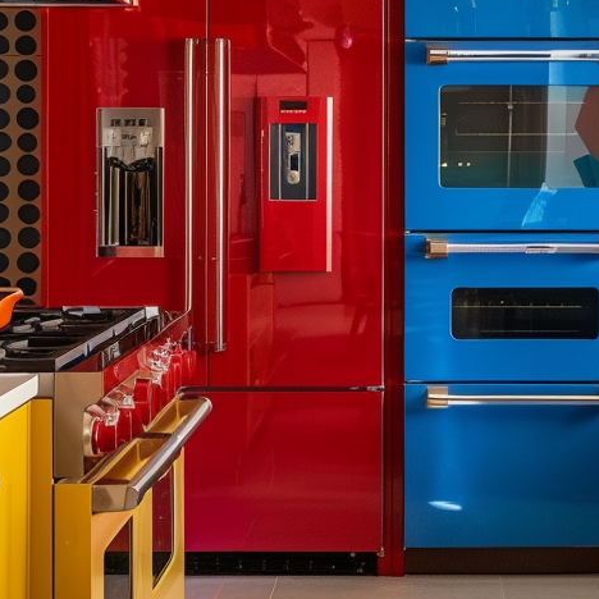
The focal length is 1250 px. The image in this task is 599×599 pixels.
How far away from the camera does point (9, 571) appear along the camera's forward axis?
2.07 m

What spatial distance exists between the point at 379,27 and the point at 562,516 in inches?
62.9

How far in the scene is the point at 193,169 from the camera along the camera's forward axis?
150 inches

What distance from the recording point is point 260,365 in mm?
3860

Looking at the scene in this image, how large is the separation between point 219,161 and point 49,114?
532mm

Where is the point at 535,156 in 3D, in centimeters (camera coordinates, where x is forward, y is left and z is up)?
(377, -72, 44)

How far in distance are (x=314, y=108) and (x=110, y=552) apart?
1.80 metres

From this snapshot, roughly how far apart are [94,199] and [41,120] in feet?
0.93

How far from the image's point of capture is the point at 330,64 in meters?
3.76

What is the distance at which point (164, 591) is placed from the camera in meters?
2.86

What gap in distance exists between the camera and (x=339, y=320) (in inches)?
151

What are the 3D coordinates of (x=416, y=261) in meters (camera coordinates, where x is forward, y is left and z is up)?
(3.79, -0.36, 0.11)

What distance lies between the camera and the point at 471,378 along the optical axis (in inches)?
150

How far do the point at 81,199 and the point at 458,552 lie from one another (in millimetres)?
1579

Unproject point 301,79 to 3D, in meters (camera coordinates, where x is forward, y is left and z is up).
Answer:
(3.77, -0.01, 0.67)

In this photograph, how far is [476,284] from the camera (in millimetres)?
3794

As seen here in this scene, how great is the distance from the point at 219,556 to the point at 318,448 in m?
0.46

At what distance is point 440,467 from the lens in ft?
12.6
